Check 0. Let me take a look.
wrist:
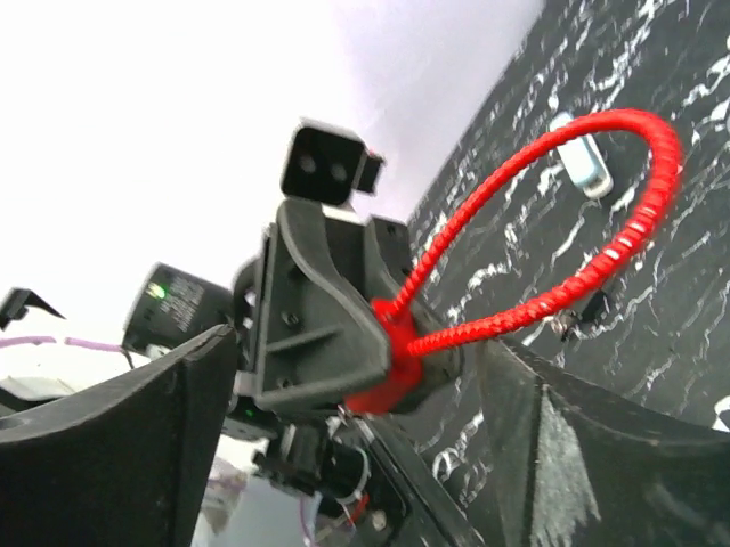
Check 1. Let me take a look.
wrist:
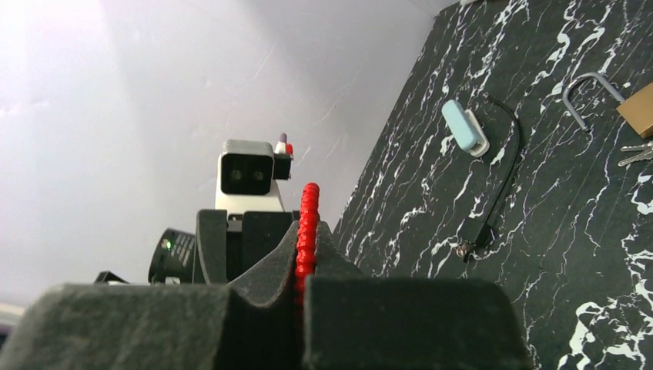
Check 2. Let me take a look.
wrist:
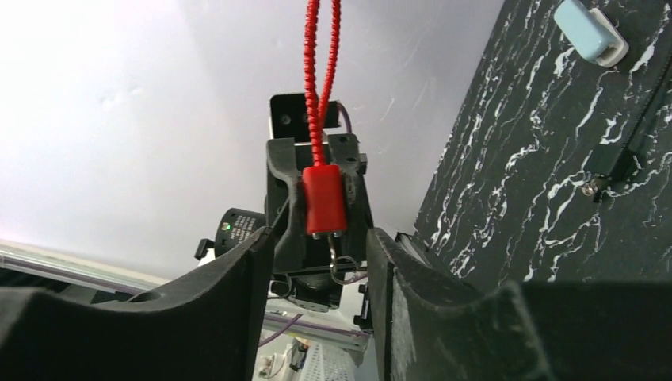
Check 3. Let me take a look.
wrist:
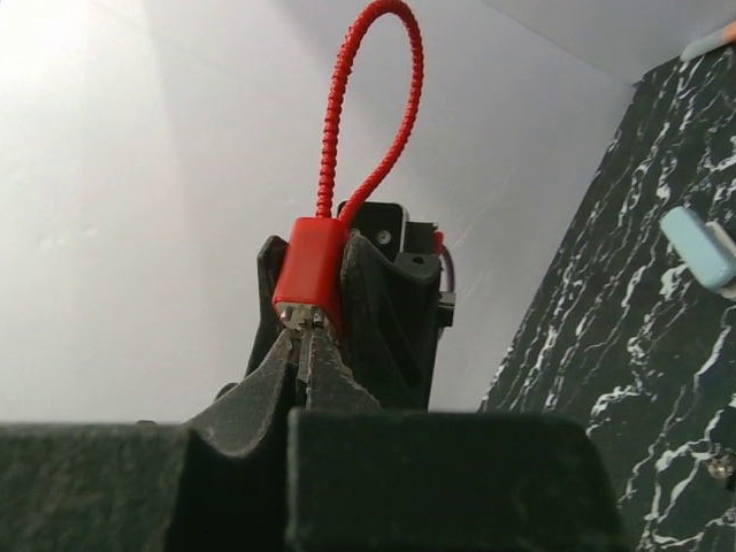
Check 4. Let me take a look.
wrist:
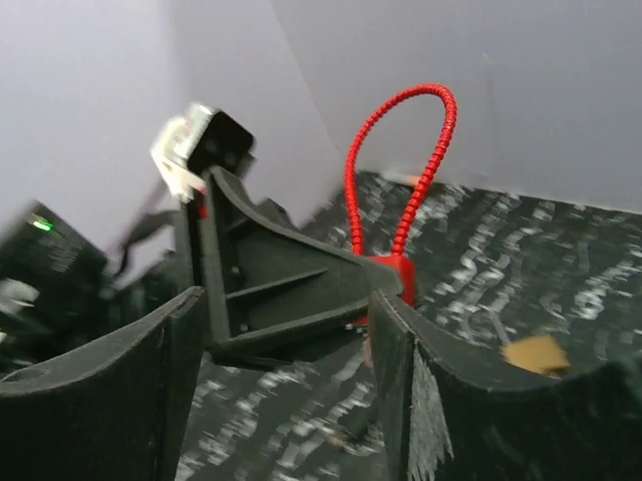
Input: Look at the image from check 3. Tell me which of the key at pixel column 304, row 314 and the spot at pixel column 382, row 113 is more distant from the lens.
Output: spot at pixel column 382, row 113
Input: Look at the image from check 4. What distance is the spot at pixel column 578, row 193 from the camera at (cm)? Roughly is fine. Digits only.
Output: 68
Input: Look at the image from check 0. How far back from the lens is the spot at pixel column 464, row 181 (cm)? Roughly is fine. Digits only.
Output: 75
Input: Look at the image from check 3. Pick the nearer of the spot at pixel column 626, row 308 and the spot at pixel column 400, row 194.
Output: spot at pixel column 626, row 308
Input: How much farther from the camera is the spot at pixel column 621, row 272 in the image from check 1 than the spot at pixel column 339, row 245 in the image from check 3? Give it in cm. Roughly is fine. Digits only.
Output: 15
